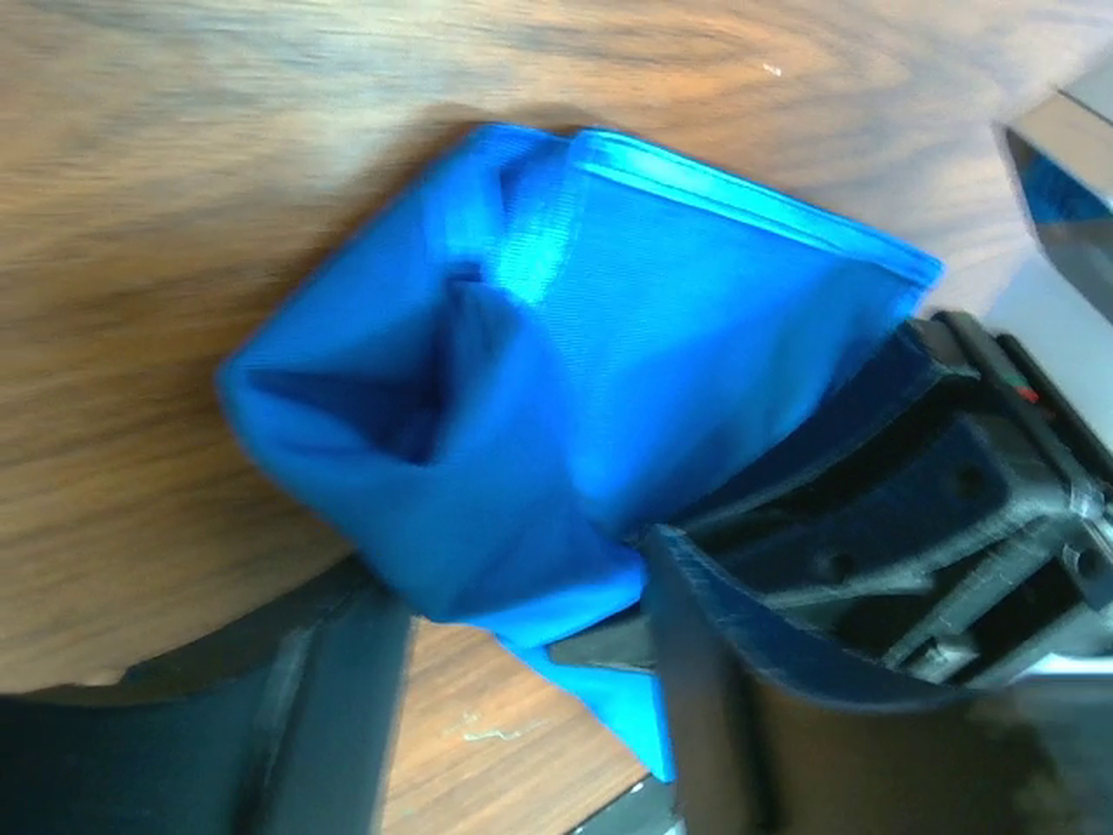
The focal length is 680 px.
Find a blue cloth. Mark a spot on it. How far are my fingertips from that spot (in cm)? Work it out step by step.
Where the fingertips would meet: pixel (530, 535), depth ≈ 14.8 cm
Blue cloth: pixel (585, 322), depth ≈ 14.5 cm
Forward = object depth - fingertip depth = 14.5 - 14.8 = -0.3 cm
Right of the fingertips ≈ 1.2 cm
Down from the fingertips ≈ -4.6 cm
Distance = √(forward² + right² + down²) = √((-0.3)² + 1.2² + (-4.6)²) = 4.8 cm
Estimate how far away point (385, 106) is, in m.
0.10
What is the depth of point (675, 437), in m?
0.19
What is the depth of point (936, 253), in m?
0.23
